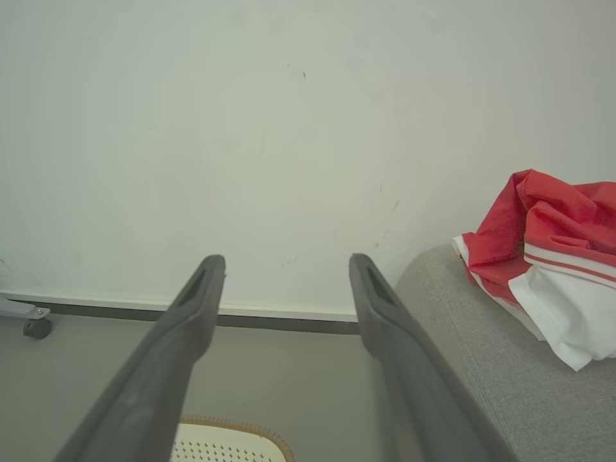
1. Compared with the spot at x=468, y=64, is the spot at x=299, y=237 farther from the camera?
yes
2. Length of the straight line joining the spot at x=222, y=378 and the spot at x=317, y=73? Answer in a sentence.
The spot at x=222, y=378 and the spot at x=317, y=73 are 63.9 cm apart.
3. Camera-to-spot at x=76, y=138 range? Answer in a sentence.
The photo places the spot at x=76, y=138 at a depth of 65.8 cm.
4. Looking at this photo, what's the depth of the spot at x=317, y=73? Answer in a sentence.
The camera is separated from the spot at x=317, y=73 by 56.2 cm.
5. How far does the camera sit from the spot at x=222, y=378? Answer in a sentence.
The camera is separated from the spot at x=222, y=378 by 66.2 cm.
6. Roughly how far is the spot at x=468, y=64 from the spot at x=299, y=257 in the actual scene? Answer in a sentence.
In the real scene, the spot at x=468, y=64 and the spot at x=299, y=257 are separated by 46.6 cm, point to point.
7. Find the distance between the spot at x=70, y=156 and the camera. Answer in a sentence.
The depth of the spot at x=70, y=156 is 67.4 cm.
